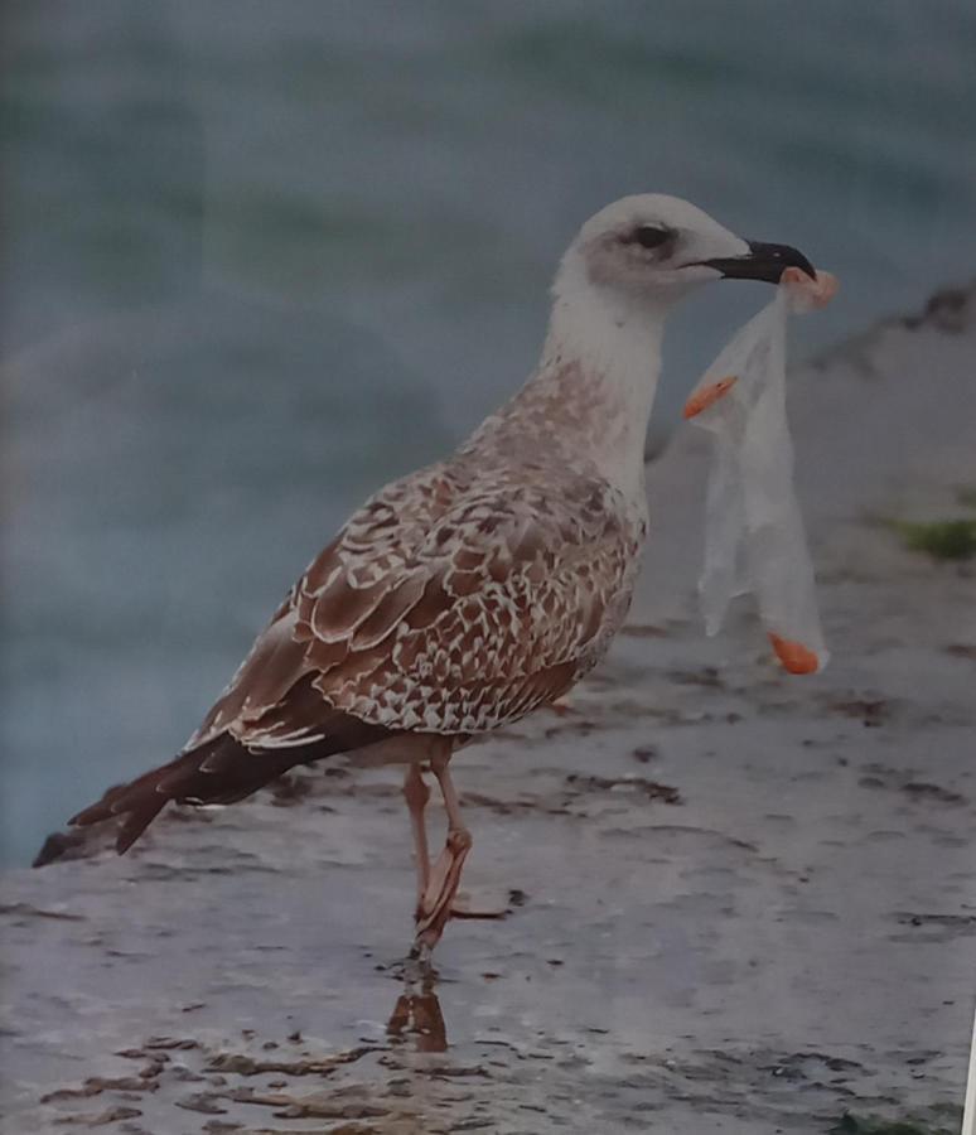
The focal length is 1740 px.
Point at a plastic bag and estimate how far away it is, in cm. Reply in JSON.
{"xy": [761, 481], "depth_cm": 92.7}
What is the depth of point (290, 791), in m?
0.884
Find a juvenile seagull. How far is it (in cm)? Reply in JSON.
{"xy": [474, 558], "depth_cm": 88.7}
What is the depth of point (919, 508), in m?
0.934
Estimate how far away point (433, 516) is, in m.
0.891
